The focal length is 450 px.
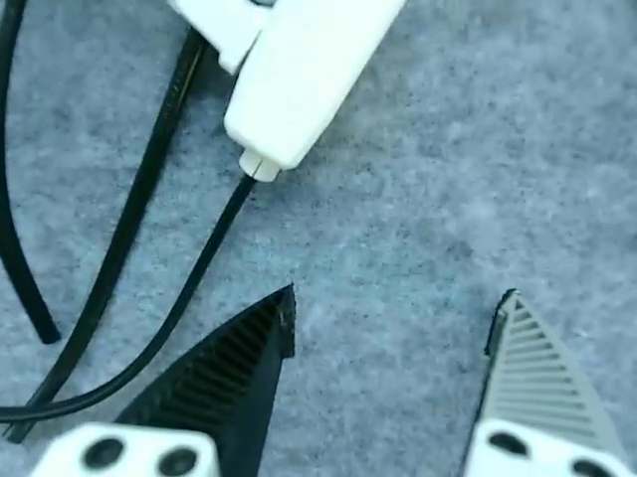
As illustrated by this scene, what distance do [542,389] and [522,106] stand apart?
6.8 cm

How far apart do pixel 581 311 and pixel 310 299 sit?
7.3 cm

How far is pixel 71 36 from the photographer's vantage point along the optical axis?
118 mm

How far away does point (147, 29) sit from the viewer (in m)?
0.116

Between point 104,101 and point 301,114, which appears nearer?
point 301,114

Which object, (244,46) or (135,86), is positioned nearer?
(244,46)

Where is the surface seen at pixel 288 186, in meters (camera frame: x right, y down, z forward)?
(-0.008, -0.014, 0.121)

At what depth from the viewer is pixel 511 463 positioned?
69 millimetres

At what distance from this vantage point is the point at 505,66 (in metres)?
0.112

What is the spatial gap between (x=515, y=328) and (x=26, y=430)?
13.6 cm

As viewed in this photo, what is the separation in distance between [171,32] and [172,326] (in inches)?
3.11

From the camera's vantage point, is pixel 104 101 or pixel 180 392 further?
pixel 104 101

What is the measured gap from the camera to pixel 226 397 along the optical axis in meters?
0.088

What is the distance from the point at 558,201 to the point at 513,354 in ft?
0.147

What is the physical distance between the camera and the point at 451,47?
112 mm

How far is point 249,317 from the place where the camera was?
111mm

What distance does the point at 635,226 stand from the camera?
117mm

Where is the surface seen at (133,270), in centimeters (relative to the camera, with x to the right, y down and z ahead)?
(-5.2, 0.9, 12.8)

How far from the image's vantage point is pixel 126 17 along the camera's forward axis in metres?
0.116

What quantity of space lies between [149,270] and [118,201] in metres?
0.021

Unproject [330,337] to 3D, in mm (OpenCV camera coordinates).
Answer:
(4, 28, 128)
